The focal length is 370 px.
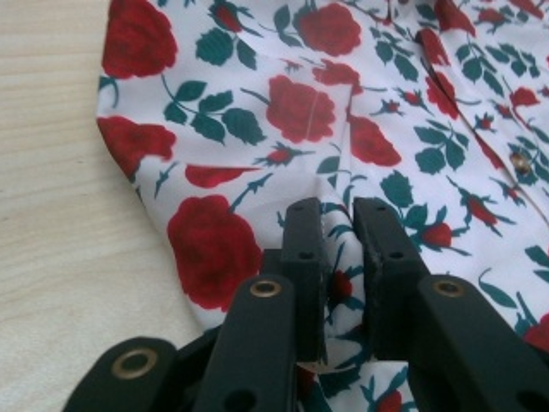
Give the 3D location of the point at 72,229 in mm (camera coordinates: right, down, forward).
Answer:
(-68, 8, 131)

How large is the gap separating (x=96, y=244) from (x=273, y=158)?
2.72 inches

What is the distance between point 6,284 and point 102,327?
0.032m

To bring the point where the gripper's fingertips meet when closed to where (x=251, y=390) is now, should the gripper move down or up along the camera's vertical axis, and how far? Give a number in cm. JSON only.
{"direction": "down", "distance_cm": 1.7}

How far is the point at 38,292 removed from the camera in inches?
4.71

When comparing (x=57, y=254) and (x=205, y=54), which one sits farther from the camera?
(x=205, y=54)

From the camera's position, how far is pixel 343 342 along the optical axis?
3.39 inches

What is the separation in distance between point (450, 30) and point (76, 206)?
0.232 m

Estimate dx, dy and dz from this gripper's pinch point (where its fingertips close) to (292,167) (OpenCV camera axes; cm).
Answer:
(-1.1, -2.2, 2.9)

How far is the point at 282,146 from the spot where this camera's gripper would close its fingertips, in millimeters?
53

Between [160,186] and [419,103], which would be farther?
[419,103]

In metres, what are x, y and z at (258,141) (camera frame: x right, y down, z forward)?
(-0.006, -0.026, 0.150)

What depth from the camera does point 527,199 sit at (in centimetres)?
17.4

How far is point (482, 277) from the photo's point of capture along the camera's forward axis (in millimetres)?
150

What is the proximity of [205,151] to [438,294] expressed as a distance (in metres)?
0.094

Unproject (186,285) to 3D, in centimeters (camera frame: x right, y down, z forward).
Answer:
(-2.5, 2.3, 10.7)

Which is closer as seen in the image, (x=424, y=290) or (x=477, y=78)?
(x=424, y=290)

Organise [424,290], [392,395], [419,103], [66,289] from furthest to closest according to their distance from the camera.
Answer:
[419,103] → [66,289] → [392,395] → [424,290]

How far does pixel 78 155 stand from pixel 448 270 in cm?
15.1

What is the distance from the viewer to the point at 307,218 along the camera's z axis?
9.5 centimetres

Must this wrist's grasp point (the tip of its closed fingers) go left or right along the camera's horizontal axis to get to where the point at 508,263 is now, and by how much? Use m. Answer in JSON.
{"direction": "right", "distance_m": 0.085}

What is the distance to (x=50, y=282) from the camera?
12.2 cm

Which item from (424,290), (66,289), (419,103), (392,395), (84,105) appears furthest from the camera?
(419,103)

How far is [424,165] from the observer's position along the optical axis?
0.173 metres

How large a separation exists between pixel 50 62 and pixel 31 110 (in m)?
0.027

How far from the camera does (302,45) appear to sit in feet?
0.651

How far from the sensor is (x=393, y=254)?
0.078 m
